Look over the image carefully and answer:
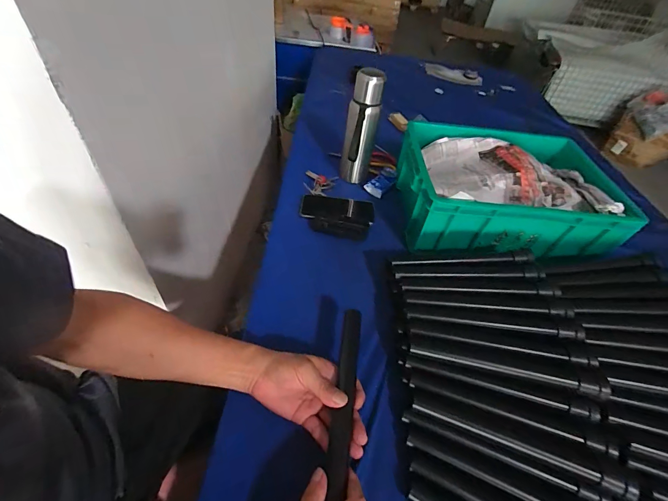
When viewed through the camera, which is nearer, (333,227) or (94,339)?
(94,339)

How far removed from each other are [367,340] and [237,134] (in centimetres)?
80.1

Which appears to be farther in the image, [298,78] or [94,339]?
[298,78]

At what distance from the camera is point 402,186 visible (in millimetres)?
767

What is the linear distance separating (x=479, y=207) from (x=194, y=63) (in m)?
0.68

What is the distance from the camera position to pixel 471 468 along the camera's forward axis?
37.9 centimetres

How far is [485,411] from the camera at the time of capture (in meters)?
0.40

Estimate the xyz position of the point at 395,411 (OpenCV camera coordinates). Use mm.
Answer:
(84, 218, 430)

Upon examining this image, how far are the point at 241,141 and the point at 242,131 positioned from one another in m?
0.03

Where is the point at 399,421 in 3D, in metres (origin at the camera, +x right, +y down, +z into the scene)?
(0.086, 0.226, 0.418)

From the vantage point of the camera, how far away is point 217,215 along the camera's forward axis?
3.301 feet

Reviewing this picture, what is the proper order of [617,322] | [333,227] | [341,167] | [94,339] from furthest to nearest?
[341,167]
[333,227]
[617,322]
[94,339]

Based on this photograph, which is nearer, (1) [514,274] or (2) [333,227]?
(1) [514,274]

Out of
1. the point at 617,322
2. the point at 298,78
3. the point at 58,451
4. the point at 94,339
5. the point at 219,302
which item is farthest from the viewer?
the point at 298,78

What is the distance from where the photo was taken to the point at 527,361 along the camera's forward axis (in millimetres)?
425

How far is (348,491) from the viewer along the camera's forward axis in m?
0.32

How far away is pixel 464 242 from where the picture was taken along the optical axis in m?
0.62

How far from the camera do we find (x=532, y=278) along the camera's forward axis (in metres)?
0.52

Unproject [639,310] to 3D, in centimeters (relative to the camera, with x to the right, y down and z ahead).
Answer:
(45.9, 9.0, 47.6)

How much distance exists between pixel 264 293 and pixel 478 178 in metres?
0.46

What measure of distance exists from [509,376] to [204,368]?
15.55 inches

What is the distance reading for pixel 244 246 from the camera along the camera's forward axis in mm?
1225

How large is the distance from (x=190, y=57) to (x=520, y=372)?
2.794ft
